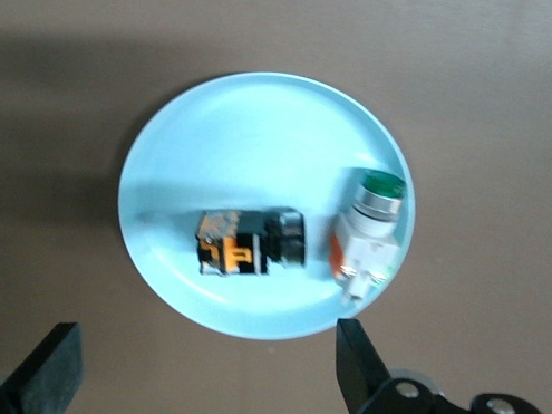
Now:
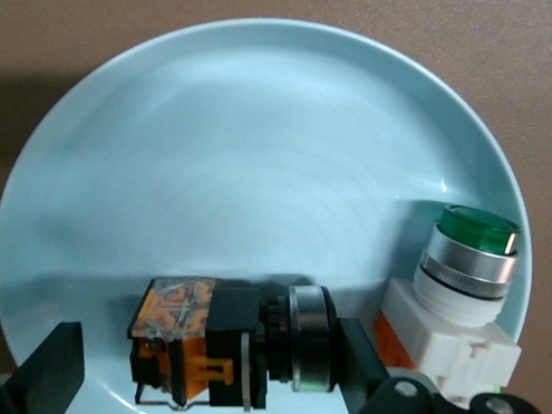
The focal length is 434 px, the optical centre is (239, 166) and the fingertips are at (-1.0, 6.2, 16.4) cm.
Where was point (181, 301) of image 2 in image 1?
[221, 221]
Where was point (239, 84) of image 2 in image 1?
[254, 101]
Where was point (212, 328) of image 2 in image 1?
[239, 233]
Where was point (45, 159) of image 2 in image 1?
[144, 144]
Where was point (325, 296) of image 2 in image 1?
[301, 218]
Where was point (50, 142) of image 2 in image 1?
[148, 134]
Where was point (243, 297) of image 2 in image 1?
[256, 219]
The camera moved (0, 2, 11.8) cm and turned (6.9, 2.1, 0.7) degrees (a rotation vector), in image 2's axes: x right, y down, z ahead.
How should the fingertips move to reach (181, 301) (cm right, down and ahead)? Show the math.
Match in image 1: (221, 221)
Lens distortion: small, but the parallax is too slight for a reliable depth
Depth ≈ 14.8 cm
Right of the camera = (x − centre x) × depth / focal length = (181 − 239) × 14.8 / 434 = -2.0 cm
Down from the camera = (y − centre y) × depth / focal length = (301 − 166) × 14.8 / 434 = 4.6 cm
Offset = (right, down, depth) − fingertips = (-2.0, 4.6, 14.8) − (-1.0, 6.2, 16.4) = (-1.0, -1.6, -1.6) cm
If I closed now, would that point be between the fingertips? maybe
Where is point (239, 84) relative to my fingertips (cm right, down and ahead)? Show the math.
Match in image 1: (254, 101)
Lens distortion: small
Corrected for the turn = (254, 101) rotated by (-6.9, -2.1, -0.7) degrees = (238, 154)
Disparity in y = 154 − 84 = 70 px
Pixels from centre = 154 − 166 = -12 px
Depth = (focal length × move down − pixels from centre × move ahead) / disparity = (434 × 2 − (-12) × 11.8) / 70 = (868 − (-141.6)) / 70 = 1009.6 / 70 = 14.4 cm
Right of the camera = (x − centre x) × depth / focal length = (239 − 239) × 14.4 / 434 = 0.0 cm
Down from the camera = (y − centre y) × depth / focal length = (84 − 166) × 14.4 / 434 = -2.7 cm
Offset = (right, down, depth) − fingertips = (0.0, -2.7, 14.4) − (-1.0, 6.2, 16.4) = (1.0, -8.9, -2.0) cm
If I closed now, would that point be between the fingertips? no
